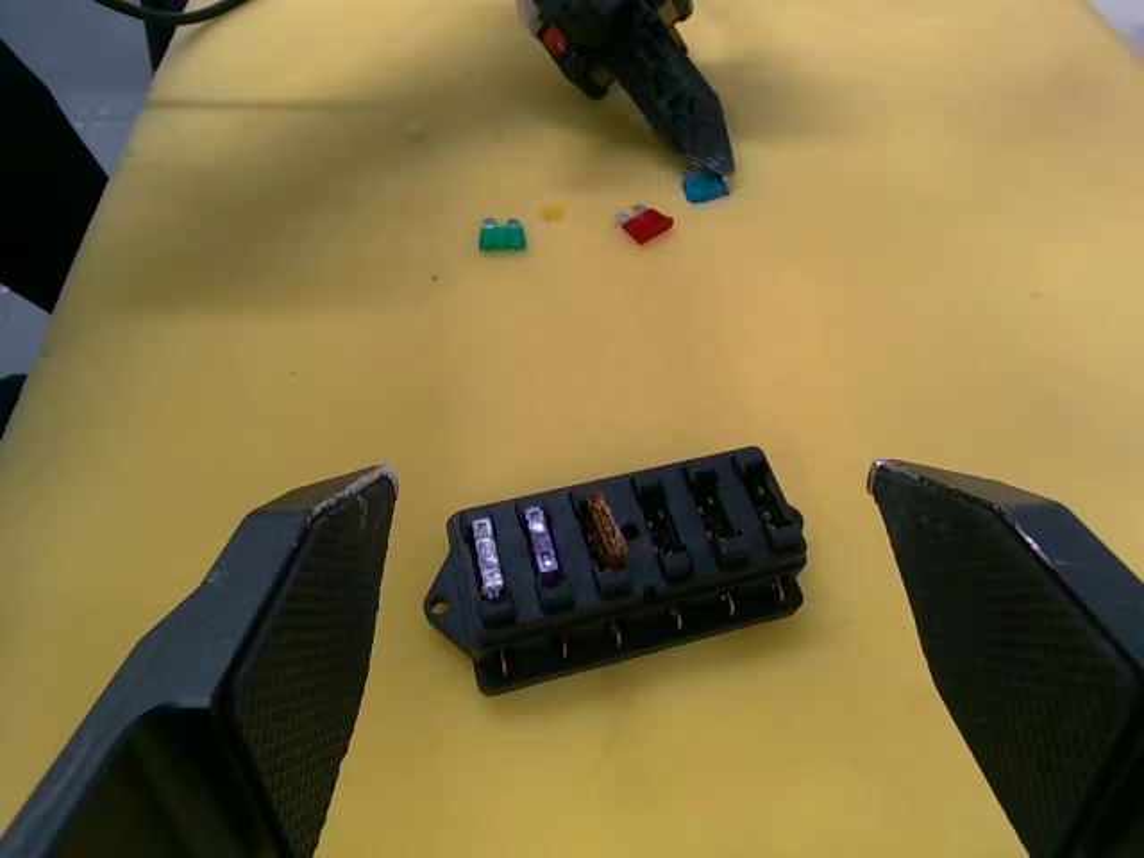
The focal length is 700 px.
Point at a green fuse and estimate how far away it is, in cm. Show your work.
Location: (497, 236)
Edges: (479, 235), (524, 235)
Apparent span = 524 − 479 = 45 px
Real span ≈ 1.8 cm
Distance from the camera = focal length × real span ÷ apparent span = 700 × 1.8 ÷ 45 = 28.0 cm
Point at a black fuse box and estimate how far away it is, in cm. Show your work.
Location: (708, 526)
Edges: (428, 616), (799, 516)
Apparent span = √((799 − 428)² + (616 − 516)²) = 384 px
Real span ≈ 10.3 cm
Distance from the camera = focal length × real span ÷ apparent span = 700 × 10.3 ÷ 384 = 18.8 cm
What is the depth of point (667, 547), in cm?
18.4
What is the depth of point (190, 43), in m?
0.344
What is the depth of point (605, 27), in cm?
29.1
